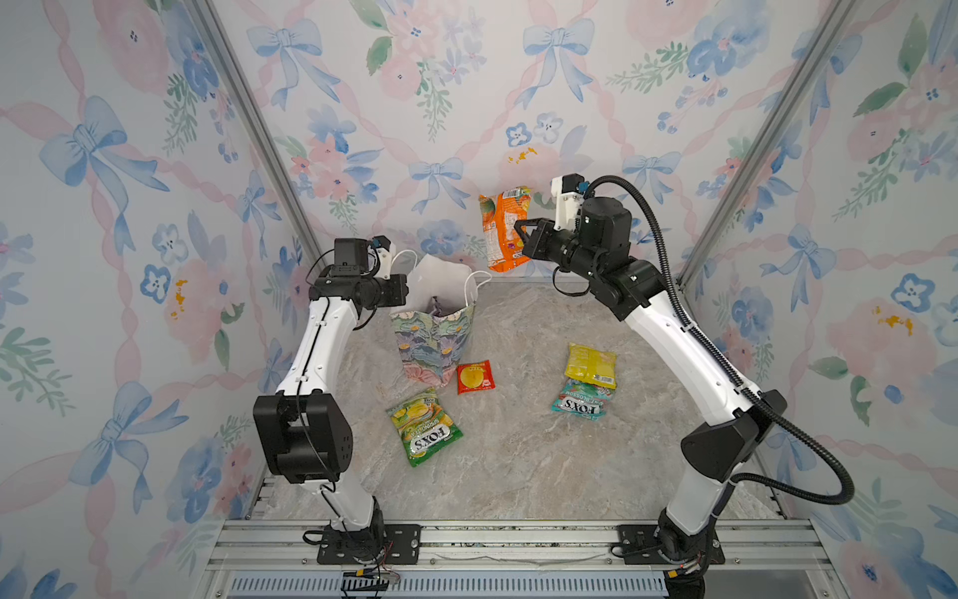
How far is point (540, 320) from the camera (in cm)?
112.2
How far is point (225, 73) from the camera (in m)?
0.77
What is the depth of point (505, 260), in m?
0.75
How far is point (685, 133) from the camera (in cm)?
90.4
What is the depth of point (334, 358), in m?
0.53
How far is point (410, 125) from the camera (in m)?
0.90
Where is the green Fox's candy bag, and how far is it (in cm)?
(426, 429), 88.2 cm
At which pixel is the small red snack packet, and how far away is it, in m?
(473, 378), 0.989 m
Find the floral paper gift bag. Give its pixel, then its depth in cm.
(433, 330), 82.8 cm
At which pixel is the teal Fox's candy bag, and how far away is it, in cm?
(588, 400), 91.9 cm
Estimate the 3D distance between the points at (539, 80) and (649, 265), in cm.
55.2
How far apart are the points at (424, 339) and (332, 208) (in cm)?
50.5
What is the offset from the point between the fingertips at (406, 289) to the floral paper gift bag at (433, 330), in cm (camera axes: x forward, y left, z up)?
-4.5, -6.8, -9.3
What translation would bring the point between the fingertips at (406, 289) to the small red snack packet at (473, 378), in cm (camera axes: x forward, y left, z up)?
11.6, -15.3, -22.5
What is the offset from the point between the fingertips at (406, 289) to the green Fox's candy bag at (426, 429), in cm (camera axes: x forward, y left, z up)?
1.0, -4.4, -33.0
